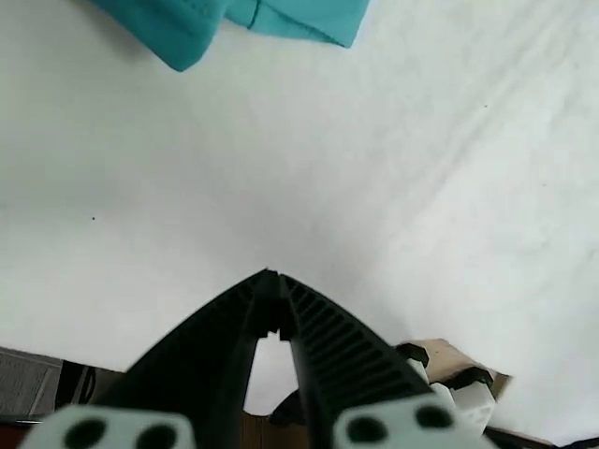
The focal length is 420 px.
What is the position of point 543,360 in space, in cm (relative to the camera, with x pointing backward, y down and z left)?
(-26.1, 8.4, -15.0)

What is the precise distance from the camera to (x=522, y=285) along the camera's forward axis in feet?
0.72

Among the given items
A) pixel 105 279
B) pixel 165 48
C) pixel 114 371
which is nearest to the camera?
pixel 165 48

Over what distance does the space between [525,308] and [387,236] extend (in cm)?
10.0

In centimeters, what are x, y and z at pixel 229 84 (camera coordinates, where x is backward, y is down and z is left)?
(-14.7, -4.9, 2.4)

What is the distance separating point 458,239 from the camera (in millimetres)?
198

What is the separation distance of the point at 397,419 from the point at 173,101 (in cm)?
12.4

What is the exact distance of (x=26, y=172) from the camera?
158 mm

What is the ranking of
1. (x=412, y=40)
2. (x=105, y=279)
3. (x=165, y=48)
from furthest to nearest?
(x=105, y=279), (x=412, y=40), (x=165, y=48)

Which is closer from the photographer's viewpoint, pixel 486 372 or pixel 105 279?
pixel 105 279

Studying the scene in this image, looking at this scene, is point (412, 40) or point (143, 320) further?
point (143, 320)

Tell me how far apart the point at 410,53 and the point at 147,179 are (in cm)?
10.8

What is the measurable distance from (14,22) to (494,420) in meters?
0.34

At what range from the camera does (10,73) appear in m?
0.14

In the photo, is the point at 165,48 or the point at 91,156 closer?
the point at 165,48

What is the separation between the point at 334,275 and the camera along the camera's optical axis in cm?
20.3

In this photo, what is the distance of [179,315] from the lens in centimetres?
20.8

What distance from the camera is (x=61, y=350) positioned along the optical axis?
21.2 cm

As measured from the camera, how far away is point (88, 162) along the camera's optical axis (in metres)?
0.16

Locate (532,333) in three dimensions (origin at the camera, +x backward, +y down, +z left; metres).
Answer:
(-0.245, 0.063, -0.134)

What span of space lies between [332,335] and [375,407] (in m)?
0.03

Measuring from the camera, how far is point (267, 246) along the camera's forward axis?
0.19 m

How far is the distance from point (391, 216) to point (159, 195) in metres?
0.10
